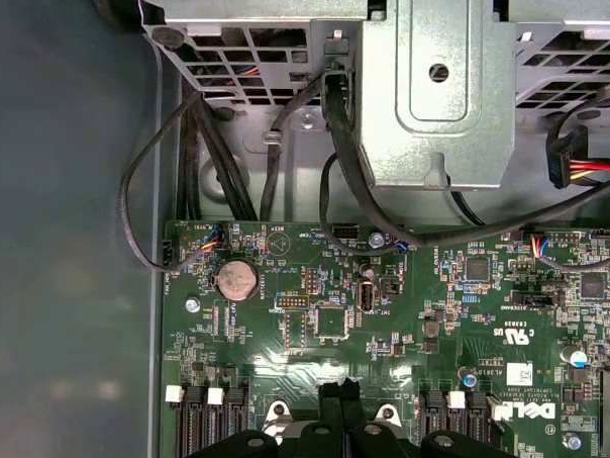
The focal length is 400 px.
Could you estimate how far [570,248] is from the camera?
201 mm

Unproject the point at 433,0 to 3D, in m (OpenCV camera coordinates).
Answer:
(0.040, -0.071, 0.124)

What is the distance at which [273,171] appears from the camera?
0.726 ft

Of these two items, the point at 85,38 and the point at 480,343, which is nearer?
the point at 85,38

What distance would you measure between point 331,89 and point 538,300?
0.144 metres

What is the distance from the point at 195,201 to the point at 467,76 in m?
0.153

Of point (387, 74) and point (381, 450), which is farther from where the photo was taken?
point (387, 74)

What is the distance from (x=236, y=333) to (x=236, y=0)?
0.492 ft

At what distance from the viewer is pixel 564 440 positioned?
19.9 cm

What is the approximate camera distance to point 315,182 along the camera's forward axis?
0.724ft

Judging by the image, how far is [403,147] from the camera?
0.124m

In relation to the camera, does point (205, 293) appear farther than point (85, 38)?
Yes

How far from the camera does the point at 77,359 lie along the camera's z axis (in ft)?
0.468

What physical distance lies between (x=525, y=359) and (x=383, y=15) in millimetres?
176

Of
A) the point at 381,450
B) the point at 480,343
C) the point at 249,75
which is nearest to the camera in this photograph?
the point at 381,450

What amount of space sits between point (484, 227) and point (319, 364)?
107 mm

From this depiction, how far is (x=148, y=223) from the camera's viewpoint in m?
0.197

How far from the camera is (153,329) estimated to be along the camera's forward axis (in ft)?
0.662

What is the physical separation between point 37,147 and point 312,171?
131 millimetres

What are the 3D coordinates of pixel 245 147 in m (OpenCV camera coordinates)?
(-0.033, -0.046, 0.227)

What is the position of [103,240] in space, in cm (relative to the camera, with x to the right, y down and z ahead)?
(-8.1, 0.4, 16.0)

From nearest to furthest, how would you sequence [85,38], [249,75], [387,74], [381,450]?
[381,450] → [387,74] → [85,38] → [249,75]

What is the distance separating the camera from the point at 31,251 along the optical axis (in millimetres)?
120
